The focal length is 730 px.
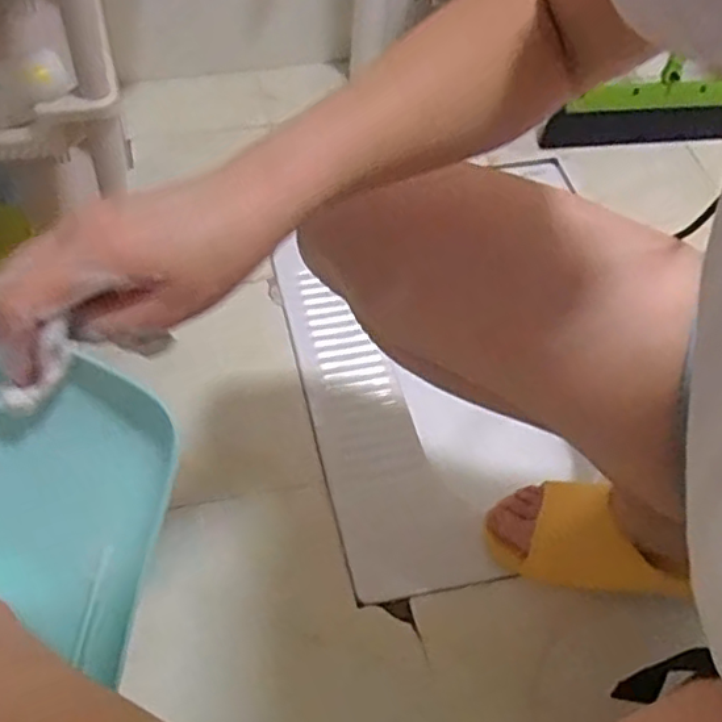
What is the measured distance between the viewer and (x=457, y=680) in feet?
2.190

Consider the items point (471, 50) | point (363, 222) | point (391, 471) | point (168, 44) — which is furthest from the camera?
point (168, 44)

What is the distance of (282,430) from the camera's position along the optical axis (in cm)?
80.6

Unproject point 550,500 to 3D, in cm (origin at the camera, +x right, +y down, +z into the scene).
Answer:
(18.8, 14.2, 74.1)

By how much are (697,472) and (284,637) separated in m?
0.458

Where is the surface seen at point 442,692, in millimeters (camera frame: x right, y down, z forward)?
(75, 308, 661)

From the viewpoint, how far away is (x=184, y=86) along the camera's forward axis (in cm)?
110.2

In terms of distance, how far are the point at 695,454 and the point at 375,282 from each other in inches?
9.59

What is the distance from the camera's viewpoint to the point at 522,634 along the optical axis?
692 millimetres

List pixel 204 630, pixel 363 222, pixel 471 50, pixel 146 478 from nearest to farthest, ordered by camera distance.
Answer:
1. pixel 146 478
2. pixel 471 50
3. pixel 363 222
4. pixel 204 630

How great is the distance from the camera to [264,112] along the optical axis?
1124mm

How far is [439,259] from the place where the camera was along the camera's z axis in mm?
513

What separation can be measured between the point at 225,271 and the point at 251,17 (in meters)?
0.880

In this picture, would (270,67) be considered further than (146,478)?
Yes

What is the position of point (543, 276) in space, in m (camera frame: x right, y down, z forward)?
(0.122, -0.054, 0.512)

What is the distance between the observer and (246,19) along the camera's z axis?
108.7 cm

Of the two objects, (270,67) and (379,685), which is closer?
(379,685)

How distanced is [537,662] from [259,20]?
3.058 ft

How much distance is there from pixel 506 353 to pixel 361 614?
1.070ft

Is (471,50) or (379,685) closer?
(471,50)

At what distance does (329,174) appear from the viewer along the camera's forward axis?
1.172 ft

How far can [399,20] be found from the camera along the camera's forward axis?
119.6 centimetres

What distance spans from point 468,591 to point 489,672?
7.9 centimetres
